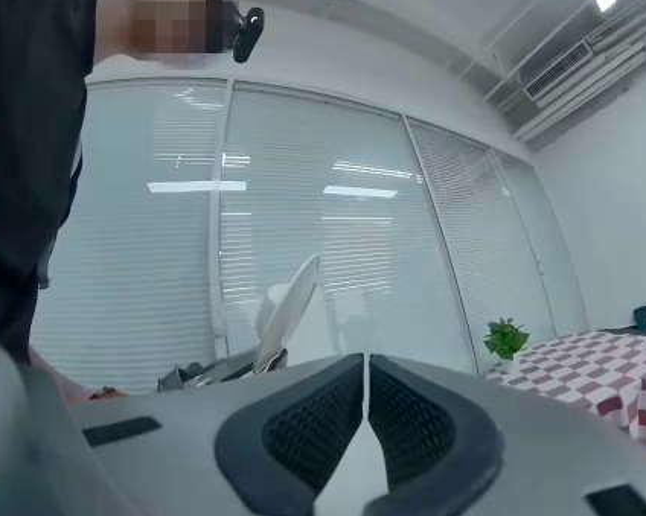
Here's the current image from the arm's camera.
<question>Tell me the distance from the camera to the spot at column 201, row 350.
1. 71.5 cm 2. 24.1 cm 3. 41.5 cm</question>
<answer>1.</answer>
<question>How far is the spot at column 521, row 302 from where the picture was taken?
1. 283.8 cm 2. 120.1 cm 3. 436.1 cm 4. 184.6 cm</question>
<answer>2.</answer>
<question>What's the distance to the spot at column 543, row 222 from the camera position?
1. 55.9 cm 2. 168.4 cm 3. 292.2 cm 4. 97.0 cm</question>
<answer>2.</answer>
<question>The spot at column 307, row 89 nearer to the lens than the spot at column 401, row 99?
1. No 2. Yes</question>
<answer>2.</answer>
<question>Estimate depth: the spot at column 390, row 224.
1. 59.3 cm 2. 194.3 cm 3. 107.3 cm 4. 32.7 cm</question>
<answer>3.</answer>
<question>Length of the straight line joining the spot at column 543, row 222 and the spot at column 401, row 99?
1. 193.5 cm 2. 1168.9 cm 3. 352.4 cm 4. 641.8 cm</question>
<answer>1.</answer>
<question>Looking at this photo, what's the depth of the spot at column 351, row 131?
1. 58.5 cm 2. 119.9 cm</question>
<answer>2.</answer>
